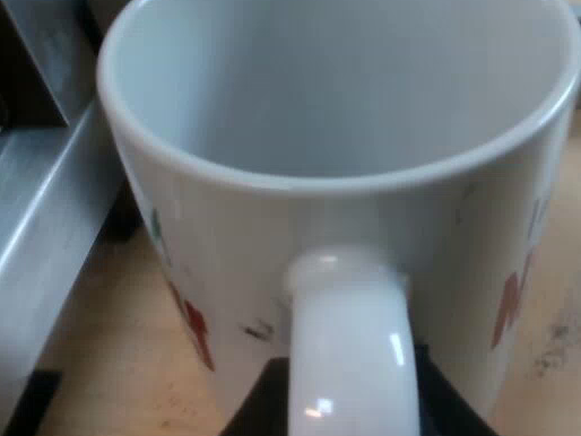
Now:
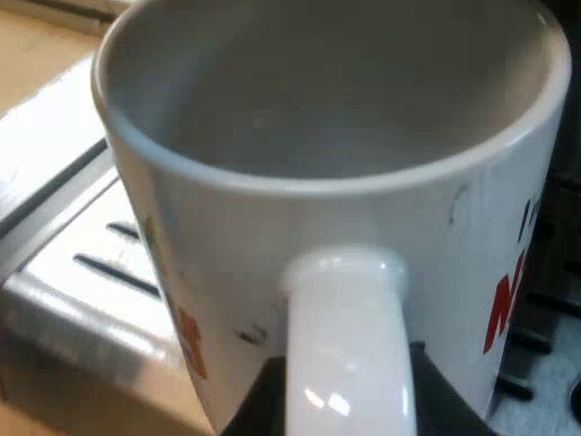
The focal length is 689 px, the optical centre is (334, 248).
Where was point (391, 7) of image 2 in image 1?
out of view
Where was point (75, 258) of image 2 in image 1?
out of view
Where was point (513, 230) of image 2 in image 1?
moved
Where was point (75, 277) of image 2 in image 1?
out of view
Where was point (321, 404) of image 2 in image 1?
moved
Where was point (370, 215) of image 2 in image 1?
moved
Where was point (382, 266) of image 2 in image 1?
moved
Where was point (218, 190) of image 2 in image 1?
moved
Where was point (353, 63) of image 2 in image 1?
out of view
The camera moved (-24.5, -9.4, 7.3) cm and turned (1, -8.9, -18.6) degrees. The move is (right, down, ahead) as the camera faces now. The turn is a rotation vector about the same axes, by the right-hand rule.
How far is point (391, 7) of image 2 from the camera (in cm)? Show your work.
Same point in image 1: out of view, so can't triangulate
Depth by eye ≈ 16.2 cm
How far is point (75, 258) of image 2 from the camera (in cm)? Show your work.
Same point in image 1: out of view, so can't triangulate
Depth by eye ≈ 23.3 cm
